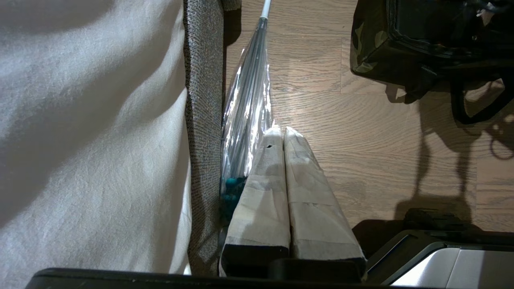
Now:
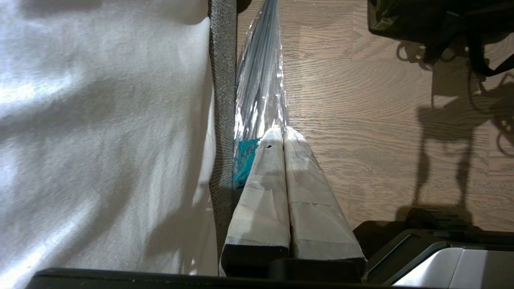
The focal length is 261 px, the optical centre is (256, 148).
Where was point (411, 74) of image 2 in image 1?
[399, 107]
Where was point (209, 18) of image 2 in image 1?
[185, 90]
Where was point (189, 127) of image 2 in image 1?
[153, 240]
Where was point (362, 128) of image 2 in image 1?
[350, 161]
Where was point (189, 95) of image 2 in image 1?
[153, 208]
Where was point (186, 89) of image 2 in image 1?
[149, 205]
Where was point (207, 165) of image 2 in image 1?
[180, 249]
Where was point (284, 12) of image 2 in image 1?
[273, 45]
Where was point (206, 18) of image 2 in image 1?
[181, 93]
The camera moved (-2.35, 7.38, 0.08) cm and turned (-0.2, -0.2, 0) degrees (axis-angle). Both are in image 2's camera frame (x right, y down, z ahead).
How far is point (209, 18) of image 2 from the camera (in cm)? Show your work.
Same point in image 1: (185, 90)
Lens distortion: small
With the camera's turn undone = (185, 90) rotated by (0.2, 0.2, 0) degrees = (186, 89)
Parallax in y = 89 - 18 = 71 px
Pixels from centre = 89 - 148 = -59 px
Depth = (focal length * move down - pixels from centre * move ahead) / parallax = (261 * 7.38 - (-59) * 0.08) / 71 = (1926.18 - (-4.72)) / 71 = 1930.9 / 71 = 27.2 cm
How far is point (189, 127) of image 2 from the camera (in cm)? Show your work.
Same point in image 1: (153, 240)
Lens distortion: small
With the camera's turn undone = (153, 240) rotated by (0.2, 0.2, 0) degrees = (154, 239)
Parallax in y = 239 - 127 = 112 px
Pixels from centre = 239 - 148 = 91 px
Depth = (focal length * move down - pixels from centre * move ahead) / parallax = (261 * 7.38 - 91 * 0.08) / 112 = (1926.18 - 7.28) / 112 = 1918.9 / 112 = 17.1 cm
